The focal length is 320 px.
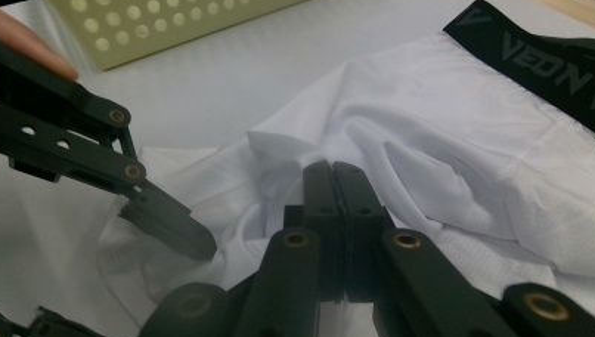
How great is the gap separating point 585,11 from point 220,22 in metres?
0.375

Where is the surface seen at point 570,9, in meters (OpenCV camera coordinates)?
(0.291, -0.169, 0.336)

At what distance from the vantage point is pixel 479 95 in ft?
0.763

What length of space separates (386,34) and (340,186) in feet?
0.766

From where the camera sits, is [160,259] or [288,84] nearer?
[160,259]

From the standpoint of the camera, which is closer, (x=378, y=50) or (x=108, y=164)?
(x=108, y=164)

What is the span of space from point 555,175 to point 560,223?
0.076 metres

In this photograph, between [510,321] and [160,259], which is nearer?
[510,321]

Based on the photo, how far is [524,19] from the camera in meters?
0.290

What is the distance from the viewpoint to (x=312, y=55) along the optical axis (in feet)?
0.872

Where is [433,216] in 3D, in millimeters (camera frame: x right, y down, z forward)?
(73, 26, 171)

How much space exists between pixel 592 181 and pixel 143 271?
26.3 centimetres

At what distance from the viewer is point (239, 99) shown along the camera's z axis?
0.237 m

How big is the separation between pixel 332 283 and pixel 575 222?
12.2cm

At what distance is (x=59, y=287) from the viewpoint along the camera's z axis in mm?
164

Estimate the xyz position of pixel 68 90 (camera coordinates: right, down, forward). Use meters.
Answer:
(-0.082, -0.028, 0.115)

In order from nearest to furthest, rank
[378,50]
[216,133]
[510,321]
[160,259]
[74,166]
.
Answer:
[510,321]
[74,166]
[160,259]
[216,133]
[378,50]

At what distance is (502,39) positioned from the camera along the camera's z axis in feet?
0.795

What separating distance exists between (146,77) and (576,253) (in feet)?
0.941

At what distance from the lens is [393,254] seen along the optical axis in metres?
0.066

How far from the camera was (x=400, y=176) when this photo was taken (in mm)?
178

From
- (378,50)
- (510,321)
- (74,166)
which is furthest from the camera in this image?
(378,50)

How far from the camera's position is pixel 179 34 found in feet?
0.874
